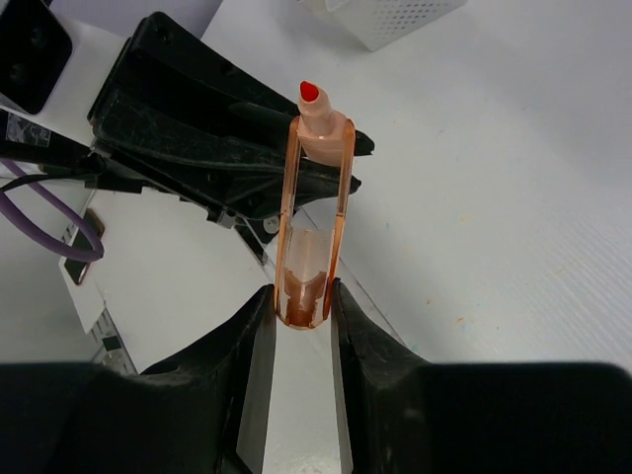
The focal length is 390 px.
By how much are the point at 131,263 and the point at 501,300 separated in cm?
67.1

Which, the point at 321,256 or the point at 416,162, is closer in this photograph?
the point at 321,256

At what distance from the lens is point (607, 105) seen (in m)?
0.34

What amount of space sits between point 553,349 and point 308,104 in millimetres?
357

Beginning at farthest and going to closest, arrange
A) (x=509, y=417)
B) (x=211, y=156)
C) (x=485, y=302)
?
1. (x=485, y=302)
2. (x=211, y=156)
3. (x=509, y=417)

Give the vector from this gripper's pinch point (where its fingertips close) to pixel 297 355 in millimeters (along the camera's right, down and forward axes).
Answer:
(-23, 140, 392)

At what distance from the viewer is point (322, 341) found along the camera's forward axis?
519mm

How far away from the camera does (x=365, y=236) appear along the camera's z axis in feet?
1.58

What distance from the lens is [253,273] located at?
590 millimetres

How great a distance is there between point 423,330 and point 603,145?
0.25 m

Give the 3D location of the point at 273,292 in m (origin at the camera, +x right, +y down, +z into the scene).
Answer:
(-0.015, 0.018, 0.131)

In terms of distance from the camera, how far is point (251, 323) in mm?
101

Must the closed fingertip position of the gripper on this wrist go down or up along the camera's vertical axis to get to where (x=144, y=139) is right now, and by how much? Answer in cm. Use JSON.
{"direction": "up", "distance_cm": 6.5}

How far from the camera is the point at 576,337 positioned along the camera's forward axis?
0.36 m

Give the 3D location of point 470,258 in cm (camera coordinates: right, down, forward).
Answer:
(16.1, 1.9, 41.1)

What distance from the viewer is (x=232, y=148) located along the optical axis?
0.613 ft

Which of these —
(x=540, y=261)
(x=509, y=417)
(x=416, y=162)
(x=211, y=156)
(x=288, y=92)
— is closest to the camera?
(x=509, y=417)

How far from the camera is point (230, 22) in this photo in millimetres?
611

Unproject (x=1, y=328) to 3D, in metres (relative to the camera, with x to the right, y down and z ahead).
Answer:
(-0.789, 0.221, 0.962)

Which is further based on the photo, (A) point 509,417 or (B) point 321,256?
(B) point 321,256

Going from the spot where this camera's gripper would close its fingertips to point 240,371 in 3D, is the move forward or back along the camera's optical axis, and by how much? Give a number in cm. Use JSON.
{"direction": "back", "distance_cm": 7.0}

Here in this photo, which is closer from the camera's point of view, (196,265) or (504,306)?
(504,306)

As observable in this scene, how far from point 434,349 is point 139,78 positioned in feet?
1.26

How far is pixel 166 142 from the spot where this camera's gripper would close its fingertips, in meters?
0.10

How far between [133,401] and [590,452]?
43 millimetres

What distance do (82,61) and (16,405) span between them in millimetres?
202

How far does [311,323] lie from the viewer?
15.2cm
